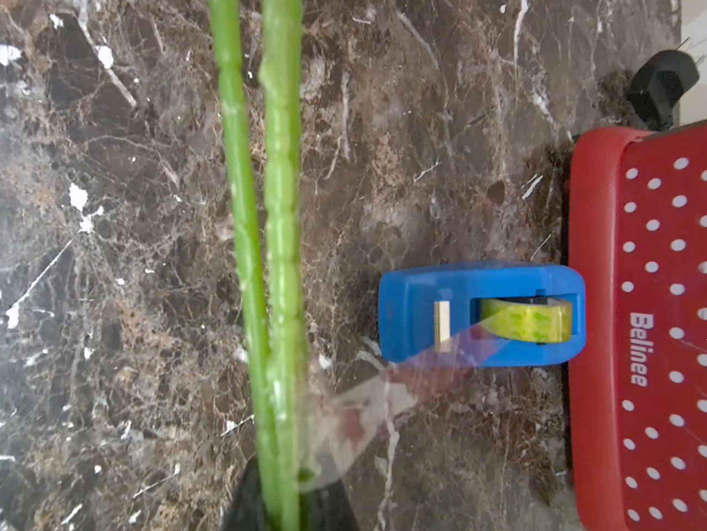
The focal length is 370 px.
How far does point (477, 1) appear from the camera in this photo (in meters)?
0.271

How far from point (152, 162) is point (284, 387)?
142 millimetres

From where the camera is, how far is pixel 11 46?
0.450 ft

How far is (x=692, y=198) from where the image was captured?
247mm

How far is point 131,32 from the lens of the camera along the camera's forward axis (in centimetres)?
16.1

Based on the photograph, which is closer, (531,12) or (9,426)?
(9,426)

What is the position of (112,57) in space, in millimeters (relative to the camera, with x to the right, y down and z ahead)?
(-115, -92, 157)

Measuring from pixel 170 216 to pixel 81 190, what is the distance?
0.041m

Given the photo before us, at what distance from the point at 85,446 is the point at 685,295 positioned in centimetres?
33.2

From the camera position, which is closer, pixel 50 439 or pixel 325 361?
pixel 50 439

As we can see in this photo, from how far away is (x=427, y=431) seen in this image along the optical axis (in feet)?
0.824

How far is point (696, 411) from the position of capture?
0.244 metres

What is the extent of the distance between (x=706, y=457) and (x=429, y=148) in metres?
0.226

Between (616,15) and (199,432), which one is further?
(616,15)

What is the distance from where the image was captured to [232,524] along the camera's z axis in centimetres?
6.7

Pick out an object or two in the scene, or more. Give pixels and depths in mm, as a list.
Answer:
- small yellowish roll (528, 319): 213 mm
- metal cutter (442, 319): 200 mm

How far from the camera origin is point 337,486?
3.17 inches

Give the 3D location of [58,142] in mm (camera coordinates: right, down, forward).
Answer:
(-134, -53, 146)
